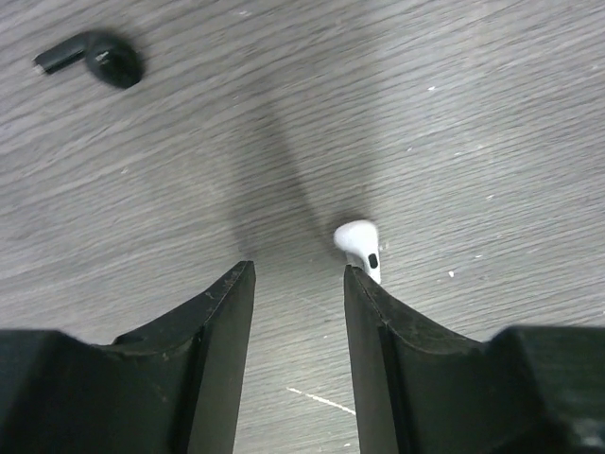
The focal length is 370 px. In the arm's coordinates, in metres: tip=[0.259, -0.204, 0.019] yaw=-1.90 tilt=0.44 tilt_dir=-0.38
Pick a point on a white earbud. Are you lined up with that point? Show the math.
White earbud: pixel (355, 236)
Where the gripper would land: (296, 262)
Offset right in the picture ≈ 0.022 m
Offset up in the picture ≈ 0.015 m
Picture right, in the arm's axes = (cos(yaw), sin(yaw)) = (cos(-1.90), sin(-1.90)) = (-0.323, -0.946)
Picture up, in the arm's axes = (-sin(yaw), cos(yaw)) = (0.946, -0.323)
Move = offset right × picture right + offset up × picture up = 0.022 × (-0.323, -0.946) + 0.015 × (0.946, -0.323) = (0.007, -0.026) m
Goal = tip + move = (0.259, -0.204) + (0.007, -0.026) = (0.266, -0.230) m
Distance to move = √(0.007² + (-0.026)²) = 0.027 m
Lined up (within 0.02 m)? 0.027 ≥ 0.02, so no
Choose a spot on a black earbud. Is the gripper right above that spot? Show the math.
Black earbud: pixel (112, 59)
Where the gripper would land: (296, 262)
Offset right in the picture ≈ -0.056 m
Offset up in the picture ≈ 0.078 m
Picture right, in the arm's axes = (cos(yaw), sin(yaw)) = (cos(-1.90), sin(-1.90)) = (-0.323, -0.946)
Picture up, in the arm's axes = (-sin(yaw), cos(yaw)) = (0.946, -0.323)
Move = offset right × picture right + offset up × picture up = -0.056 × (-0.323, -0.946) + 0.078 × (0.946, -0.323) = (0.092, 0.028) m
Goal = tip + move = (0.259, -0.204) + (0.092, 0.028) = (0.351, -0.176) m
Distance to move = √(0.092² + 0.028²) = 0.096 m
Lined up (within 0.02 m)? 0.096 ≥ 0.02, so no
